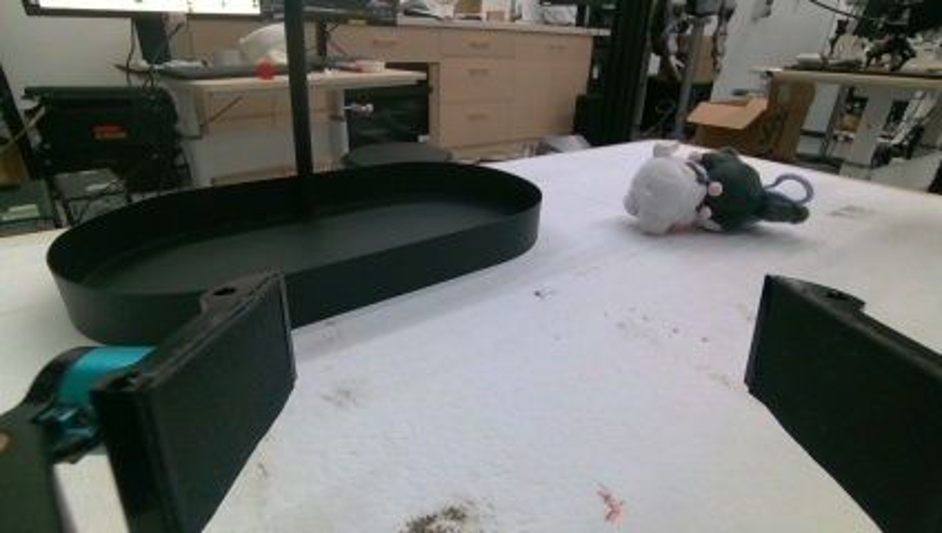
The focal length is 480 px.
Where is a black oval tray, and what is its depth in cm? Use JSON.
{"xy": [301, 238], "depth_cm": 33.3}
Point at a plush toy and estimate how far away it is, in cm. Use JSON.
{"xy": [712, 192], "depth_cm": 34.6}
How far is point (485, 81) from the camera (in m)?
3.050
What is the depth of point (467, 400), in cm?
19.5
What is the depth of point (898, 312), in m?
0.273
